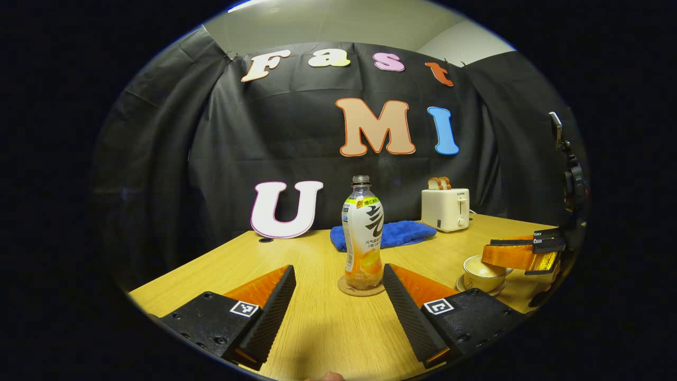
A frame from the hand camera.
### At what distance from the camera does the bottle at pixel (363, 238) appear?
226 millimeters

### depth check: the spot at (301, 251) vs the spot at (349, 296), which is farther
the spot at (301, 251)

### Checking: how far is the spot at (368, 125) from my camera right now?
729 millimeters

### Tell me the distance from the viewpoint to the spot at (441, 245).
389 millimeters

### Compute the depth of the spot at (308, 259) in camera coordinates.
403 millimeters

